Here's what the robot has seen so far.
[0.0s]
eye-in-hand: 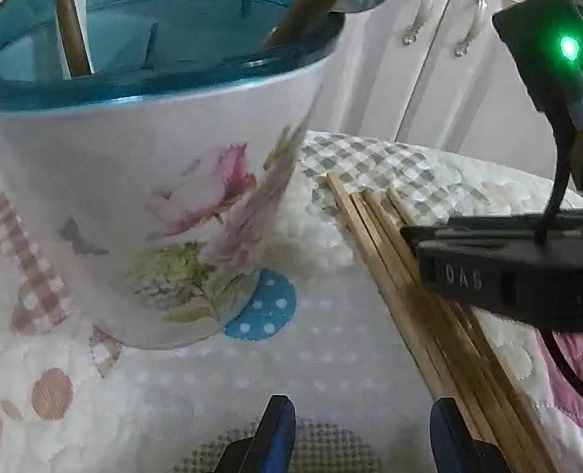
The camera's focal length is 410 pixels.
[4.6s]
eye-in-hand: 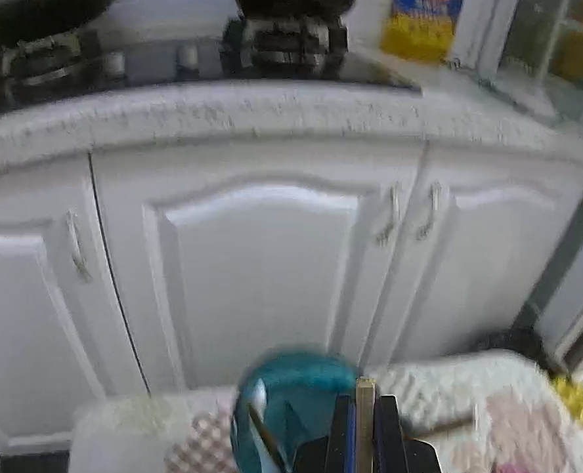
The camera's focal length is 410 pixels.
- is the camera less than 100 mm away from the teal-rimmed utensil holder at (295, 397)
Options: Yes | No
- No
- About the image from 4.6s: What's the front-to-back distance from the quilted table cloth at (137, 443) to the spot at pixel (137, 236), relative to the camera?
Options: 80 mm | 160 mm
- 160 mm
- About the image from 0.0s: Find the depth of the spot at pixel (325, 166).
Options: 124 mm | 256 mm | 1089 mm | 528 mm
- 256 mm
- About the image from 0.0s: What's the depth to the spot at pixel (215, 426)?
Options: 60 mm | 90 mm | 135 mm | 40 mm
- 135 mm
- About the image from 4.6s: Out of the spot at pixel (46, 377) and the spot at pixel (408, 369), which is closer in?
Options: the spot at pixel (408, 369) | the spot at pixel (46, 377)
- the spot at pixel (408, 369)
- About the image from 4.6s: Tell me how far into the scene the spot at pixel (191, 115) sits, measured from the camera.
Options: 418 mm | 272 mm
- 418 mm
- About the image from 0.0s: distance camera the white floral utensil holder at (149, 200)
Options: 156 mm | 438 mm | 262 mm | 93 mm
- 93 mm
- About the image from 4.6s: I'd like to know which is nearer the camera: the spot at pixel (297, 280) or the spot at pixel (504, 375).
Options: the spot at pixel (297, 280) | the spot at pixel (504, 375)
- the spot at pixel (504, 375)
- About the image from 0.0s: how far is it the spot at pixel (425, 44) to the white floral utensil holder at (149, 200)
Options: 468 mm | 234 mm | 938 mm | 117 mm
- 468 mm
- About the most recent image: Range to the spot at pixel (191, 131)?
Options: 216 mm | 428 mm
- 428 mm
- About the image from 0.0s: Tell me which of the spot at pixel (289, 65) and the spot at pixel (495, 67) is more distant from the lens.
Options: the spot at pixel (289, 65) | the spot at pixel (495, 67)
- the spot at pixel (495, 67)
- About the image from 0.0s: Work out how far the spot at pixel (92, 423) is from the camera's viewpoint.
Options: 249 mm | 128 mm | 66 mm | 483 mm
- 128 mm
